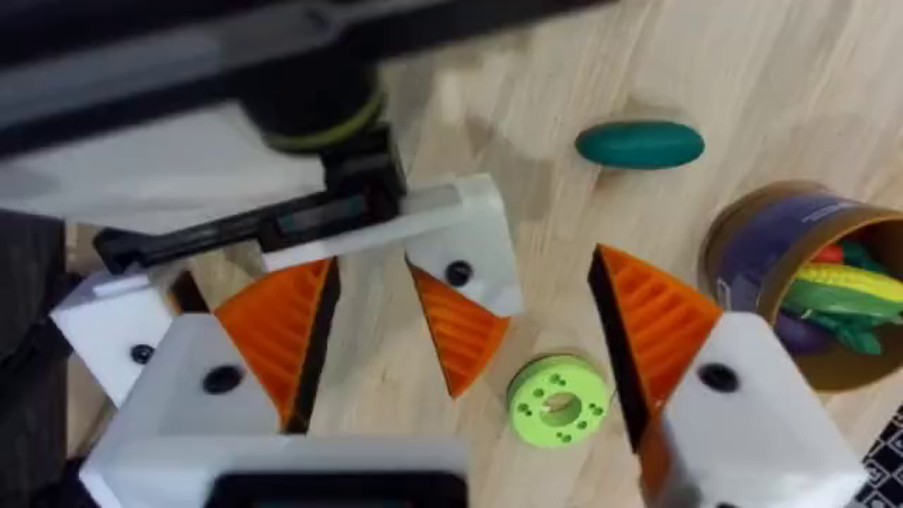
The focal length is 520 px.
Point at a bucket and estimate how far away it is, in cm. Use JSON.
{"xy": [788, 219], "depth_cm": 36.3}
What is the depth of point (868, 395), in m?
0.52
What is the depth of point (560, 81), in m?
0.36
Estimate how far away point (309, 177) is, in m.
0.15
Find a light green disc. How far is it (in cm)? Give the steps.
Location: (559, 394)
Edge pixels: (508, 401), (607, 401)
Span in pixels = 607 - 508 = 99 px
True span ~ 8.9 cm
Distance = focal length * true span / span in pixels = 520 * 8.9 / 99 = 46.7 cm
